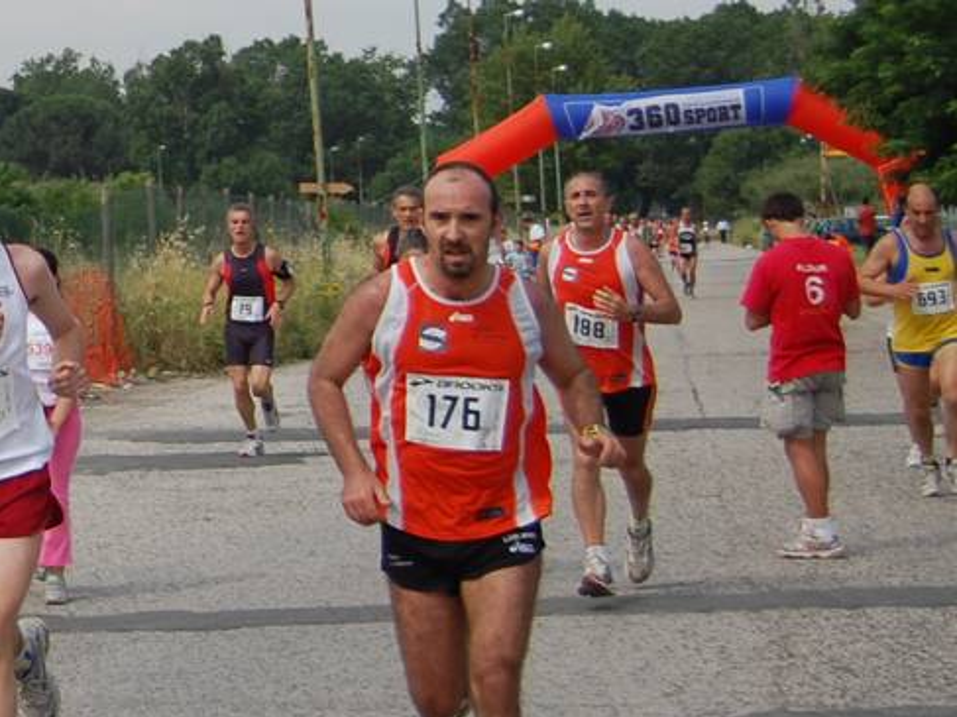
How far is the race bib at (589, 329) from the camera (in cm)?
1004.7
